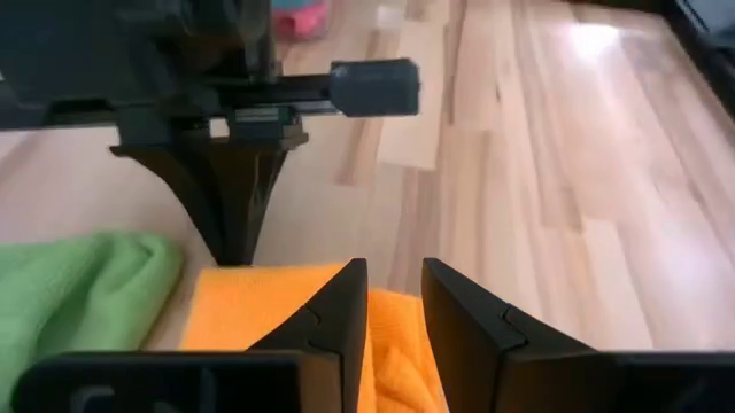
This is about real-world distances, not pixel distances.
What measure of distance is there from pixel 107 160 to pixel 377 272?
19.1 centimetres

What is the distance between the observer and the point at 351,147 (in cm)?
26.6

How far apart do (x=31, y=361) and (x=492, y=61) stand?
0.379 meters

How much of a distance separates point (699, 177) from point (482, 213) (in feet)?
0.588

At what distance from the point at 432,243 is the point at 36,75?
7.35 inches

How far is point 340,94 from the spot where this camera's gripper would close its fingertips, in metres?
0.069

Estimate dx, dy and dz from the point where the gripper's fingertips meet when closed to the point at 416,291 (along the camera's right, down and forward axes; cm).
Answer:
(1.7, 2.7, 9.4)

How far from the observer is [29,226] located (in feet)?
0.686

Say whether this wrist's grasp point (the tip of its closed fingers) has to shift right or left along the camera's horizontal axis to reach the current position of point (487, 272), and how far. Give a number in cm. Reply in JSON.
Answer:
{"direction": "right", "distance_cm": 6.0}

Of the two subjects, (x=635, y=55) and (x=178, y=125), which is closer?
(x=178, y=125)

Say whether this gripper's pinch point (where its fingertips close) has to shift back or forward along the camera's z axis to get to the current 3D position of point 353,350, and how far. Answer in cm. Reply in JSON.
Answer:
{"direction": "back", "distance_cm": 3.9}

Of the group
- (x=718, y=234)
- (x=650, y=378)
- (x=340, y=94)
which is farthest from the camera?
(x=718, y=234)

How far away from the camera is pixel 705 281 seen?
0.220 meters

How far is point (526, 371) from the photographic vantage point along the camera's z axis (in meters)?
0.053

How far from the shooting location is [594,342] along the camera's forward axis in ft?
0.633

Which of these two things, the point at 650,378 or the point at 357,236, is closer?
the point at 650,378

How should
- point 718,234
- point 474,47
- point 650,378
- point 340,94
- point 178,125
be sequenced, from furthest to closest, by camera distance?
point 474,47, point 718,234, point 178,125, point 340,94, point 650,378

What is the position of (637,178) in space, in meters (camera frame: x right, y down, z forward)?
(0.198, -0.022, 0.269)

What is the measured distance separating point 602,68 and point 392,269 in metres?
0.309

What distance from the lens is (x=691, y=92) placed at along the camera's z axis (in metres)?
0.341

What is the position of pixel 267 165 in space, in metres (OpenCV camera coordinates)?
(-0.048, -0.021, 0.183)

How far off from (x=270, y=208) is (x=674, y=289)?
0.244 metres

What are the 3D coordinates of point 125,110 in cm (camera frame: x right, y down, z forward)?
(-9.9, -4.1, 15.3)

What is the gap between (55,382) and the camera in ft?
0.115

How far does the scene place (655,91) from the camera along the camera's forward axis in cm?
33.8

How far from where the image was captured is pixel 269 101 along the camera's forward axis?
0.157 meters

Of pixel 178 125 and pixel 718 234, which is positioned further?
pixel 718 234
